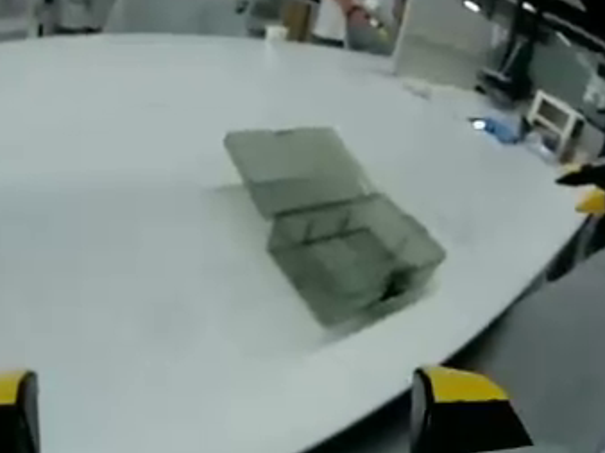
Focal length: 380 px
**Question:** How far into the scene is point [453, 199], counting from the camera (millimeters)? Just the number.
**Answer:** 625

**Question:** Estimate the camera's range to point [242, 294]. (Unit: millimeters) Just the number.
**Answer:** 339

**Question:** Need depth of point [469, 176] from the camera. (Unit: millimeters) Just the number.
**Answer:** 737

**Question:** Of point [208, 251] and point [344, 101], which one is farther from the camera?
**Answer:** point [344, 101]

